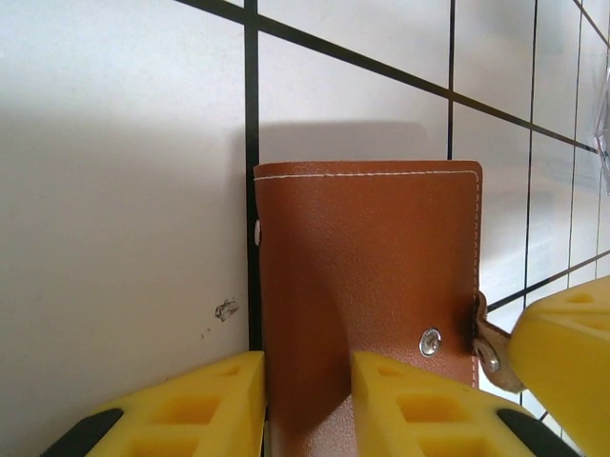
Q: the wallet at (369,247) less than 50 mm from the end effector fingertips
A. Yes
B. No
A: A.
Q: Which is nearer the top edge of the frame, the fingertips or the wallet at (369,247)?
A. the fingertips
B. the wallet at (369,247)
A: B.
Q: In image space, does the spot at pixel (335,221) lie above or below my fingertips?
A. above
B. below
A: A.
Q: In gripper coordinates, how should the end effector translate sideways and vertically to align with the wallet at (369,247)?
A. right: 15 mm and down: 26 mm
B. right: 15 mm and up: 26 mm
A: B.
